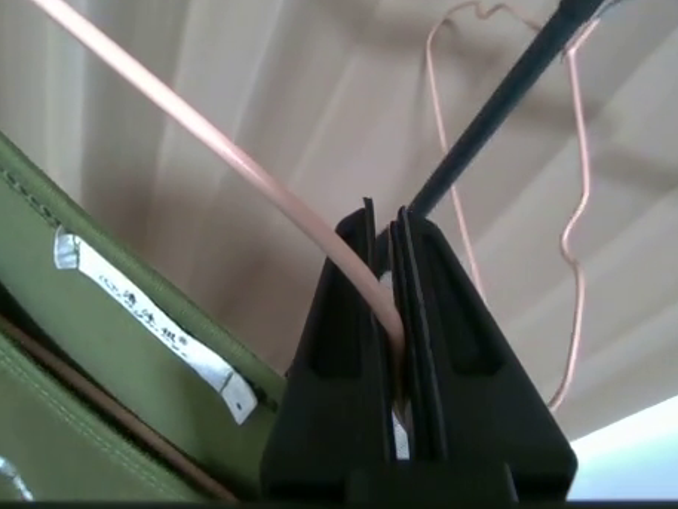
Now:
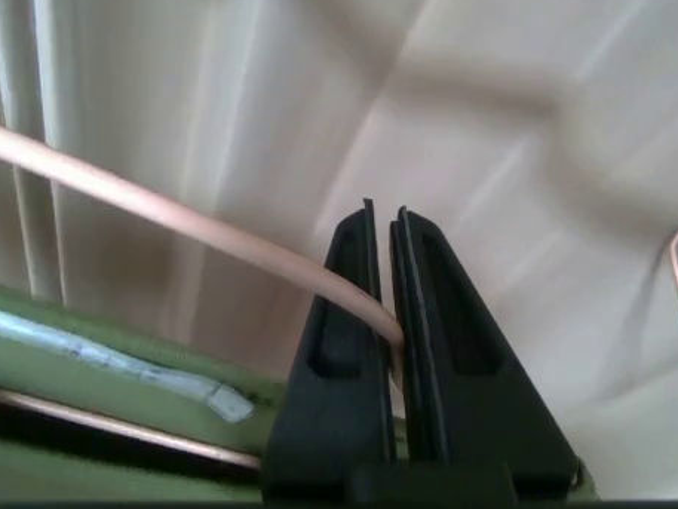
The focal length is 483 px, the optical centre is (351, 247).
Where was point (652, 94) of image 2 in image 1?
out of view
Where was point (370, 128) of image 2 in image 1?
out of view
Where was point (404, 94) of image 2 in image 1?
out of view
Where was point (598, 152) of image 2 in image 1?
out of view
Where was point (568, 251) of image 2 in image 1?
[341, 35]
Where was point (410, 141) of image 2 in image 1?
out of view
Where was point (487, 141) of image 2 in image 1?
out of view
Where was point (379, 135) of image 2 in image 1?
out of view
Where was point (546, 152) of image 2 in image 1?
out of view
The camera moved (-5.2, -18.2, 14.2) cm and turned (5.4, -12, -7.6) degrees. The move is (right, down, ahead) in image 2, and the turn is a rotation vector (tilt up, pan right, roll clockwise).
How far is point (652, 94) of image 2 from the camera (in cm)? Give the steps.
Match in image 1: out of view, so can't triangulate
Estimated depth ≈ 29.5 cm
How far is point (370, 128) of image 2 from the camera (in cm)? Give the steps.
Match in image 1: out of view, so can't triangulate
Estimated depth ≈ 36.4 cm
